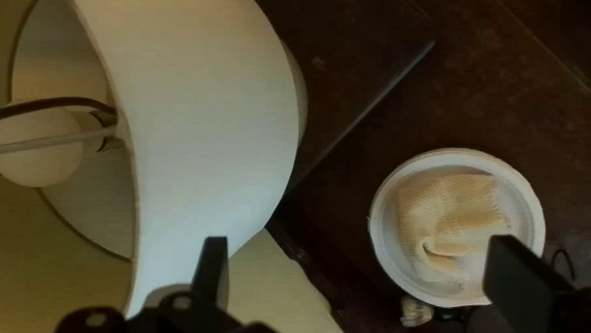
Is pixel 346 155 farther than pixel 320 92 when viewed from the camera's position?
Yes

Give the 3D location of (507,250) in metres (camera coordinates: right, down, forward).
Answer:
(0.064, 0.026, 0.148)

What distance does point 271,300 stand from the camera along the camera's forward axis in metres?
0.664

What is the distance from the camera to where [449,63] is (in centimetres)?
74.3

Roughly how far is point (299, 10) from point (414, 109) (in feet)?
0.791

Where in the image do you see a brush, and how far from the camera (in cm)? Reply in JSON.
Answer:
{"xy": [416, 313], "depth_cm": 80.0}

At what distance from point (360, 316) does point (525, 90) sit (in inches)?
16.33

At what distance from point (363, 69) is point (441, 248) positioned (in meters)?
0.299

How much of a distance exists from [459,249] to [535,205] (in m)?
0.125

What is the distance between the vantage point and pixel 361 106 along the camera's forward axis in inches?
26.55

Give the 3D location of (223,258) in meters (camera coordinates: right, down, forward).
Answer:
(-0.021, 0.027, 0.139)

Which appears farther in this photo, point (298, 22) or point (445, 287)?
point (445, 287)

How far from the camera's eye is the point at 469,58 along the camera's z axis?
734 mm

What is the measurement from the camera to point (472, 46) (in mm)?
729

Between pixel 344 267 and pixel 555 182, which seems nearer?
pixel 555 182

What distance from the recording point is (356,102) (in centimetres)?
67.5

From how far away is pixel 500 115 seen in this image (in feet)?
2.423

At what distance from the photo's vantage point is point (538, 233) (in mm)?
729

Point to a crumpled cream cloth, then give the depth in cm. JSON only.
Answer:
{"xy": [449, 218], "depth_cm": 74.1}
